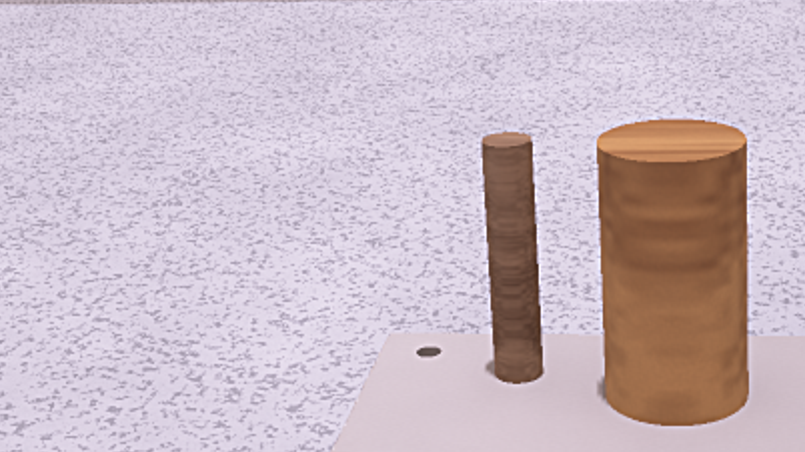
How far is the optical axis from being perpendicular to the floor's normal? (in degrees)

20

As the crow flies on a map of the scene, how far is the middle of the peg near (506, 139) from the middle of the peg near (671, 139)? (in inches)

1

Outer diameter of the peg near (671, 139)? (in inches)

1

